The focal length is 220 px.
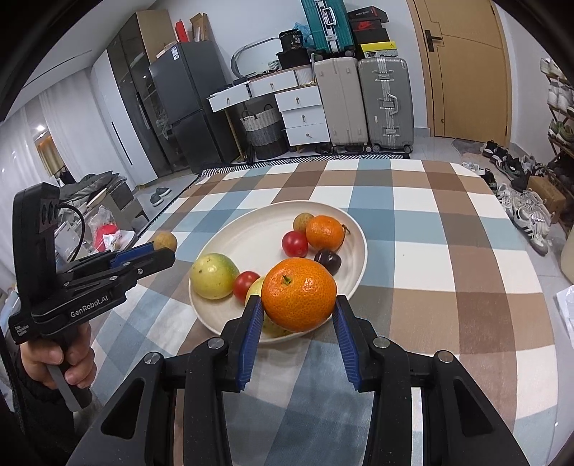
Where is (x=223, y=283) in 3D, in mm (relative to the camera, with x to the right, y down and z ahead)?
(-85, 40, 241)

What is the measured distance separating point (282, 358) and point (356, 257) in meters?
0.141

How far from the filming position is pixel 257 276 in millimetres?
240

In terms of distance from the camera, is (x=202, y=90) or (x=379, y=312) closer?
(x=379, y=312)

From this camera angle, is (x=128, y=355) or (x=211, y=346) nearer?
(x=211, y=346)

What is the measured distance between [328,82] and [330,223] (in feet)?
6.096

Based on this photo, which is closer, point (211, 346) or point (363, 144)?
point (211, 346)

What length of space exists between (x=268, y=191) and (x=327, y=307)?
383 mm

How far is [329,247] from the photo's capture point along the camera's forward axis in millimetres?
265

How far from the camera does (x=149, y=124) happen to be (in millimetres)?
2254

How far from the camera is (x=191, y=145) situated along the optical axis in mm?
2226

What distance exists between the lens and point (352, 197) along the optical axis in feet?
1.225

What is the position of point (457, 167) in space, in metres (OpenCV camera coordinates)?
(0.364, -0.184, 0.378)

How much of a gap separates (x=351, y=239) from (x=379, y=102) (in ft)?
5.896

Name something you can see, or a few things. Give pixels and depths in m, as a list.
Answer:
- mandarin (298, 293): 0.118 m

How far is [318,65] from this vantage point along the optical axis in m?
1.377

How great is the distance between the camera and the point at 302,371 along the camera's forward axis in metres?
0.186

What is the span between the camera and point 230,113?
2058 mm
